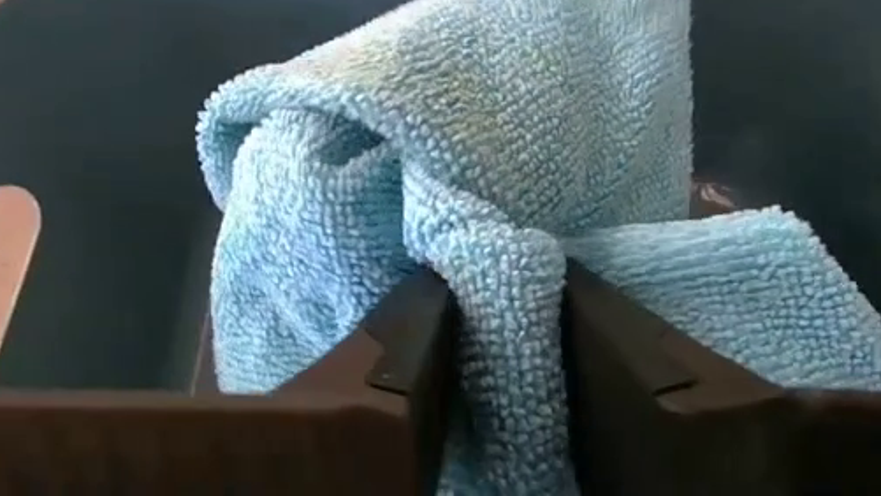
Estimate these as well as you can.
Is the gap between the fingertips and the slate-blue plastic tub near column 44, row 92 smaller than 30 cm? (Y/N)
Y
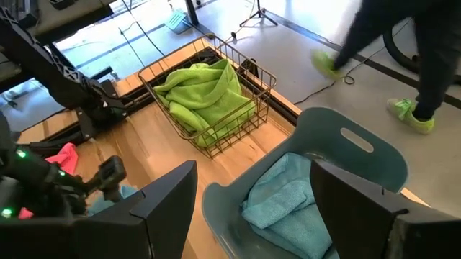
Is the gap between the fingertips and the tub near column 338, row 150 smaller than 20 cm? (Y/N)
N
